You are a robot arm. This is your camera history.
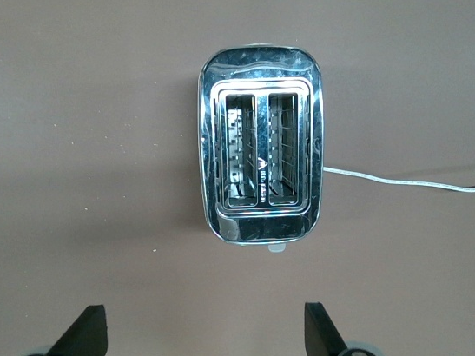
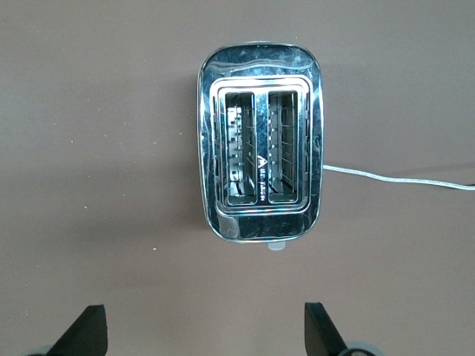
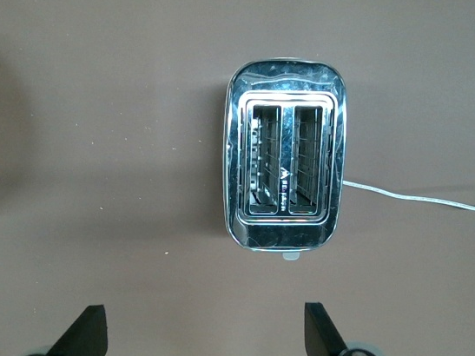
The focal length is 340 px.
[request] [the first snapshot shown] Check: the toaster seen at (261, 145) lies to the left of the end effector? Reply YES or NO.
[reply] NO.
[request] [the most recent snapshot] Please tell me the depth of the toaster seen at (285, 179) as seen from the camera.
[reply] 16.9 inches.
